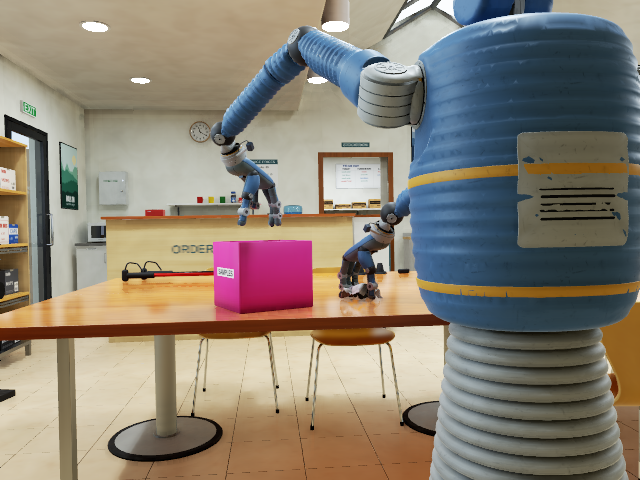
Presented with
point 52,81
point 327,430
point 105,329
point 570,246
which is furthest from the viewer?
point 52,81

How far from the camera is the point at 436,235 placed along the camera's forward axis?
3.480ft

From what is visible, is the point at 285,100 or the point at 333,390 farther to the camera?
the point at 285,100

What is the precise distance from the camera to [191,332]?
4.934 feet

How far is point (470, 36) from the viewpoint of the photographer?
3.334 feet

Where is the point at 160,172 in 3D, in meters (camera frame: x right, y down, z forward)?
(-2.275, -0.963, 7.565)

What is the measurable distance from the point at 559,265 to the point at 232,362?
349.1 cm

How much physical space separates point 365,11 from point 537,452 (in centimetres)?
582.9

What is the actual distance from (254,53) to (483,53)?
4587 millimetres

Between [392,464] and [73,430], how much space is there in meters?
1.308

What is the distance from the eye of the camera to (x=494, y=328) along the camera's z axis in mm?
1027

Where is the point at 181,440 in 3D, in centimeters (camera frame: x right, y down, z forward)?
(-66.8, 96.7, 255.9)

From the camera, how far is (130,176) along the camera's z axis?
24.690ft

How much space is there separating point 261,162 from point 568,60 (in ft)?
22.671

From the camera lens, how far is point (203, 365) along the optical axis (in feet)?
13.320

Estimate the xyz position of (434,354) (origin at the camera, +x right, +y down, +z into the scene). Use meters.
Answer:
(0.927, 0.927, 4.294)

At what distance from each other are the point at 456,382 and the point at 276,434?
1.759m

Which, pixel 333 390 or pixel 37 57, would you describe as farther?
pixel 37 57

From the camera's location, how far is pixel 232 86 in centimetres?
640.1

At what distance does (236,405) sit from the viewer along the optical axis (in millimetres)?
3117

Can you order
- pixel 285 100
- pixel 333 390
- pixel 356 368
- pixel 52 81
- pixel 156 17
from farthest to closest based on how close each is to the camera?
1. pixel 285 100
2. pixel 52 81
3. pixel 156 17
4. pixel 356 368
5. pixel 333 390

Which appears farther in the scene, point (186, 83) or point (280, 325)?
point (186, 83)

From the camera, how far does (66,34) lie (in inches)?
182.89
